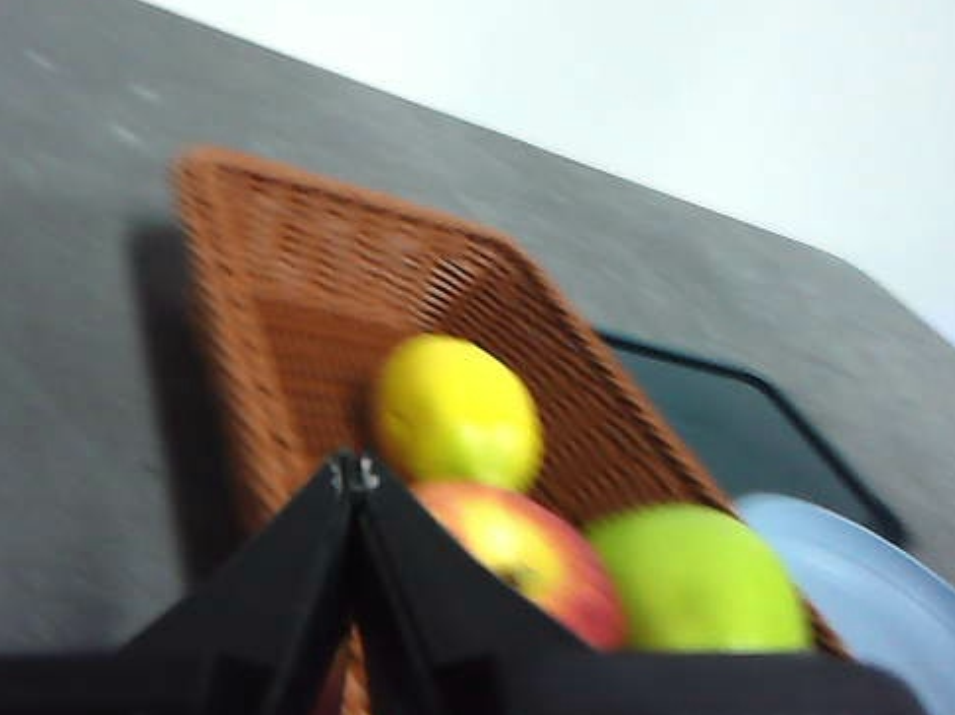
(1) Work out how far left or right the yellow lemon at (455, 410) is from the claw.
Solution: Right: 0.035 m.
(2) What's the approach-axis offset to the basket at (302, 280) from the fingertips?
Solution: 0.278 m.
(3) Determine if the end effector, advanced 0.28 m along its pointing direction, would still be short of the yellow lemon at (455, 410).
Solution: No.
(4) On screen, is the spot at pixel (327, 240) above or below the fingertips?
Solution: Above.
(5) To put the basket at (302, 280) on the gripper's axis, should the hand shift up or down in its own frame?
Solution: Down.
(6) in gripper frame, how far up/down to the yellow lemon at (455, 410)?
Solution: Down: 0.071 m.
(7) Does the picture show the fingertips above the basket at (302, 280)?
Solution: No.
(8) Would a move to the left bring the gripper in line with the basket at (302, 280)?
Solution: Yes.
